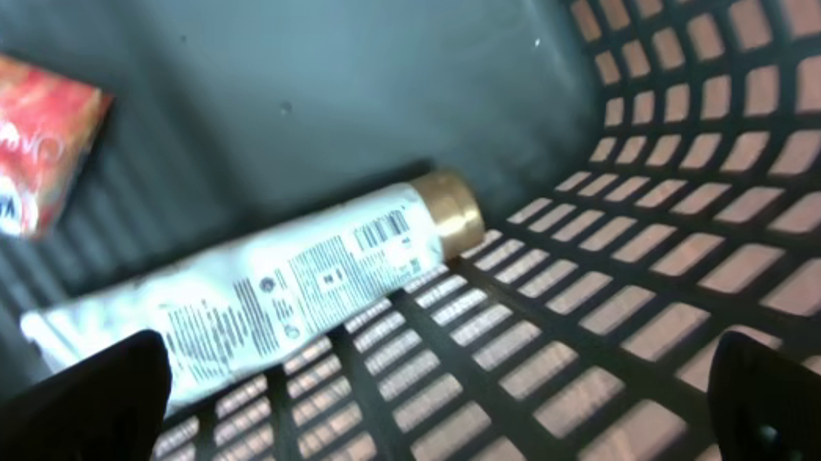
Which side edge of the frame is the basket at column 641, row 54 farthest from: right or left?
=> Left.
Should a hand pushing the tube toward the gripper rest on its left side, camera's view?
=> Yes.
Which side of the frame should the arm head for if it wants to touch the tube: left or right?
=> Left.
